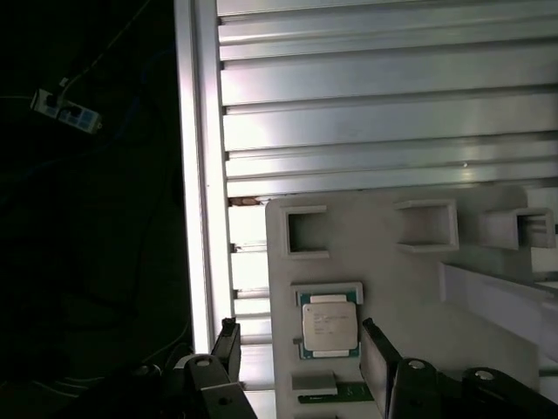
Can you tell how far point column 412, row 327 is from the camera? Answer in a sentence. It's 286 millimetres away.
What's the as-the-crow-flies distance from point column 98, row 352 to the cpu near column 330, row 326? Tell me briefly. Just about 1132 millimetres.
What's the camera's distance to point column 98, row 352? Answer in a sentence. I'd estimate 1137 millimetres.
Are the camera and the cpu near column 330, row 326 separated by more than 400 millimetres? No
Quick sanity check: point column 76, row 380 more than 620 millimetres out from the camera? Yes
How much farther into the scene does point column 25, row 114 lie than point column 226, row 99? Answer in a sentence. The gap is 847 millimetres.
